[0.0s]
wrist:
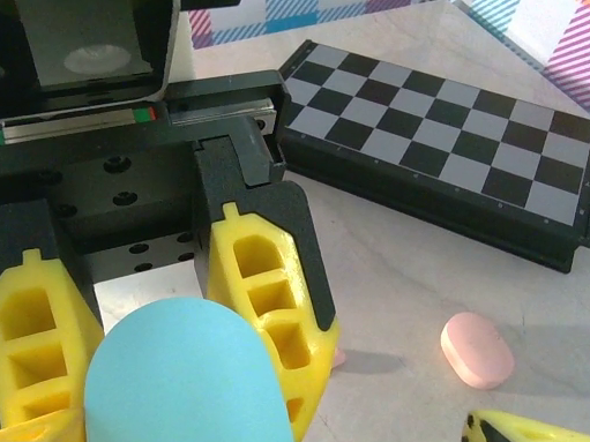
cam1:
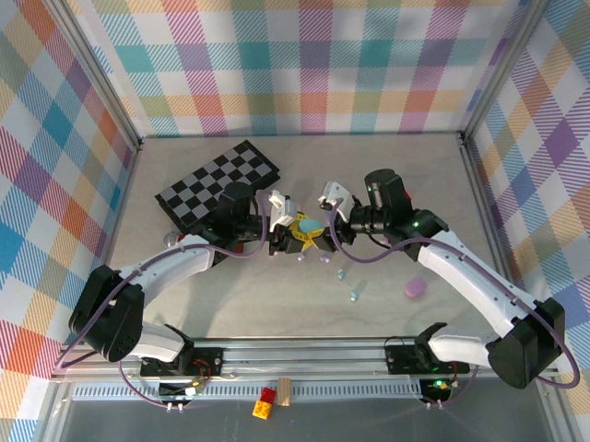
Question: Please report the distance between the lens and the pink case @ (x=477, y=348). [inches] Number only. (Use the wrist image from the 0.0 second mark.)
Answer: 13.5

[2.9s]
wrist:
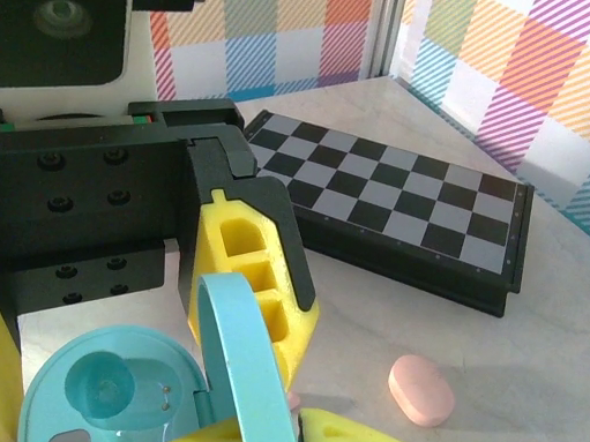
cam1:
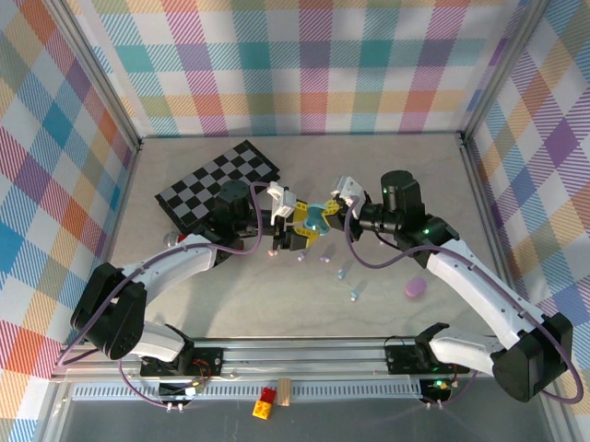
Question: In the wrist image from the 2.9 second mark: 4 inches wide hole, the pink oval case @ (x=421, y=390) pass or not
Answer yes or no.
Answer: yes

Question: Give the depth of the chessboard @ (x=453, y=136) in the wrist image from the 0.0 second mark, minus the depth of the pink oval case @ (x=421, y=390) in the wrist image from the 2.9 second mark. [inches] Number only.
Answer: 3.5

